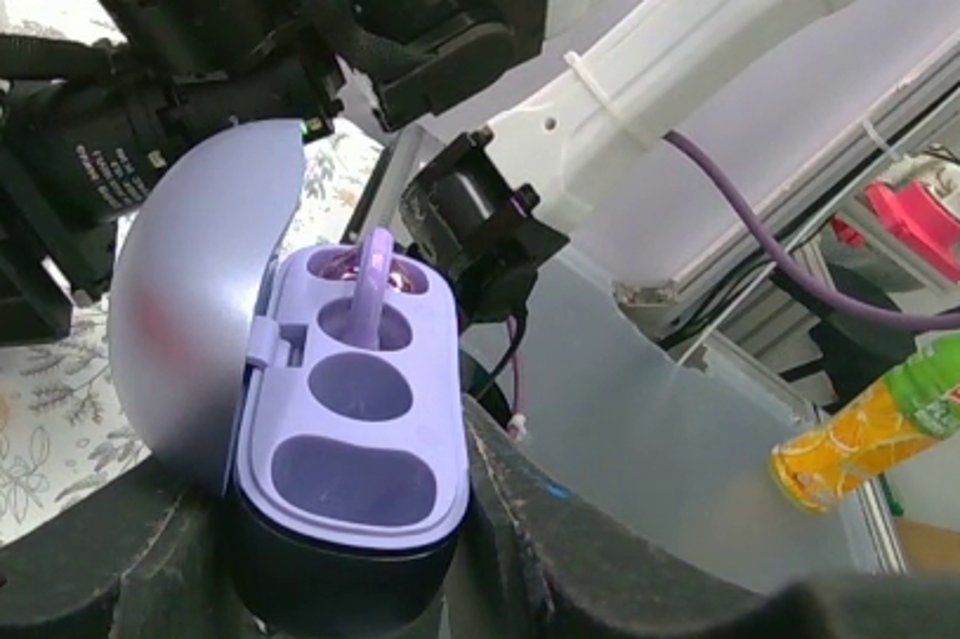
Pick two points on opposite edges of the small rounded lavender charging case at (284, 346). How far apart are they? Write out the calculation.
Physical span ≈ 5.8 cm
Opposite edges: (172, 167), (437, 591)
Span in the image = √((437 - 172)² + (591 - 167)²) = 500 px
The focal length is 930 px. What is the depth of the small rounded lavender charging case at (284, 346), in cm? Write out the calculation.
Depth = focal length · physical span / span in the image = 930 · 5.8 / 500 = 10.8 cm
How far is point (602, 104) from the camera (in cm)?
47.2
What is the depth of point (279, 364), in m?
0.116
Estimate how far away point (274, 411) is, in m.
0.107
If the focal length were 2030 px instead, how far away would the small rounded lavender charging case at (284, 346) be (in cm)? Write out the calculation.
Depth = focal length · physical span / span in the image = 2030 · 5.8 / 500 = 23.5 cm
